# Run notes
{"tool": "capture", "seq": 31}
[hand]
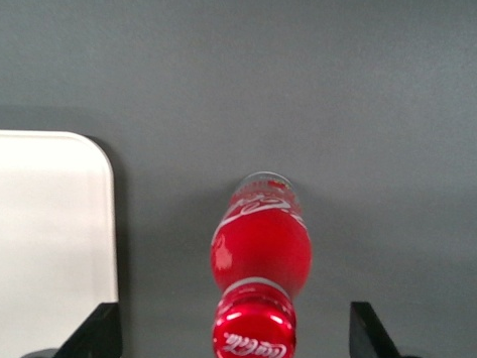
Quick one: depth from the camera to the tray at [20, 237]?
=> 31.2 centimetres
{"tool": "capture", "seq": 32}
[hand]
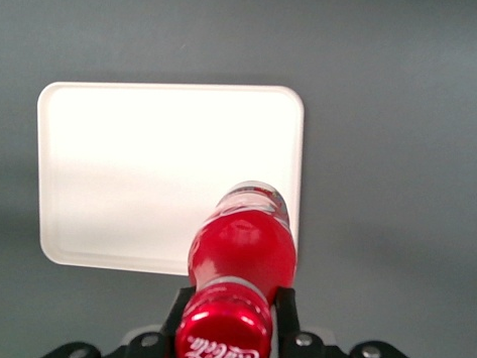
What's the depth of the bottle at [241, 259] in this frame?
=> 16.5 centimetres
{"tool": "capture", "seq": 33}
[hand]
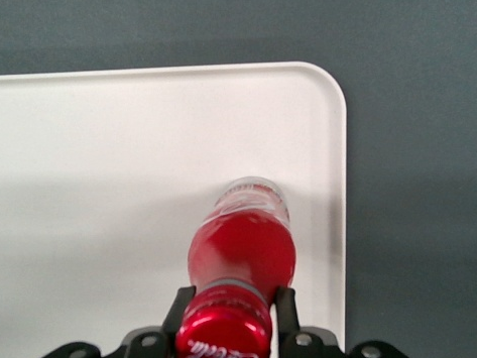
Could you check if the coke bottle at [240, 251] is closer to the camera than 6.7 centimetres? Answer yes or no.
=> no
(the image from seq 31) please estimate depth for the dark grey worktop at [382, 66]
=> 27.4 centimetres
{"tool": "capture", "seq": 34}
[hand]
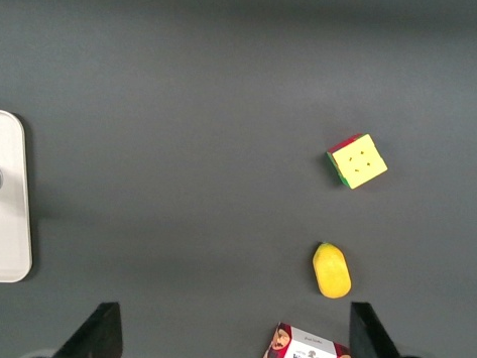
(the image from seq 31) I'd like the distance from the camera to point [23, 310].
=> 32.4 centimetres
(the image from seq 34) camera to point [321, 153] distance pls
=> 56.7 centimetres
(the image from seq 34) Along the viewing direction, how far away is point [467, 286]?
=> 58.3 centimetres
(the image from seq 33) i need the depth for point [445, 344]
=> 29.1 centimetres
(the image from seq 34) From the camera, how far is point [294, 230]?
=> 58.5 centimetres
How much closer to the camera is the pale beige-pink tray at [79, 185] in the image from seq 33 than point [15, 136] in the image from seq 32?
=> 28.3 centimetres
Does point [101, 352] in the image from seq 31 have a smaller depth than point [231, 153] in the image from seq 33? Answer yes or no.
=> yes
